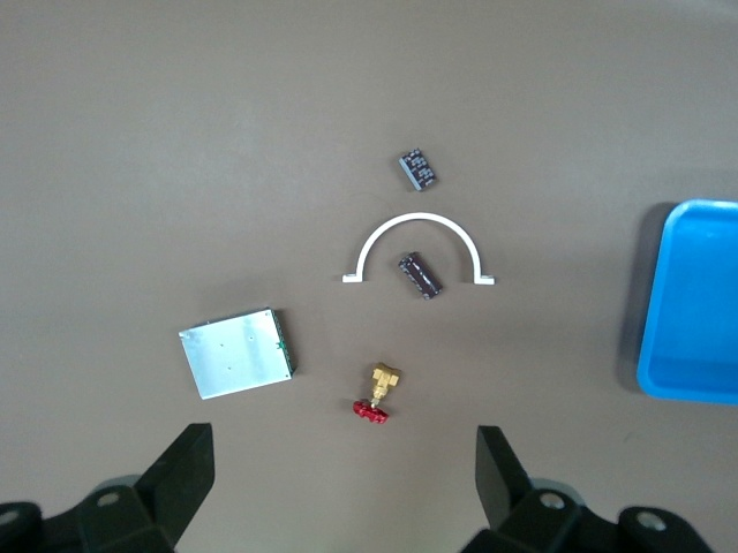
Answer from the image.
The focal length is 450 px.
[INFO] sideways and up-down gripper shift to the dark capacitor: right 72 mm, up 34 mm
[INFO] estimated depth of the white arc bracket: 578 mm
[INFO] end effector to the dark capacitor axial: 425 mm
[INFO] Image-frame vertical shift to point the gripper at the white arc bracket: up
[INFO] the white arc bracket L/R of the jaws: right
